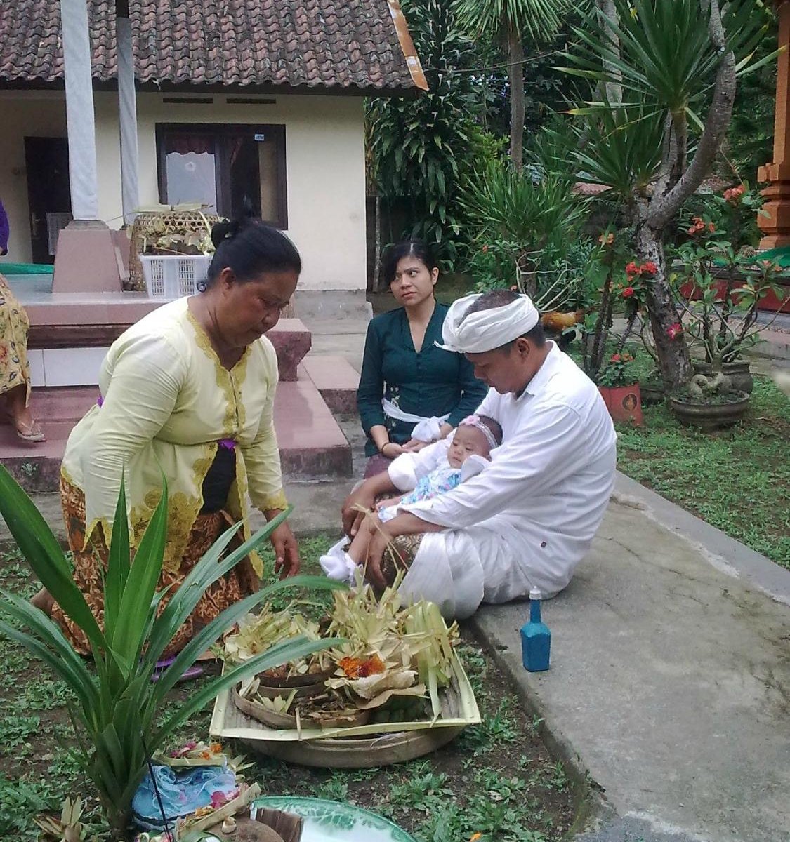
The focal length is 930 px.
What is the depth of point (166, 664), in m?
3.035
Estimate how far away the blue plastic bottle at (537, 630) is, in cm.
285.4
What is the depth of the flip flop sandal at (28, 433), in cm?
521.5
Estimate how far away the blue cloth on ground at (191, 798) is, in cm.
207.8
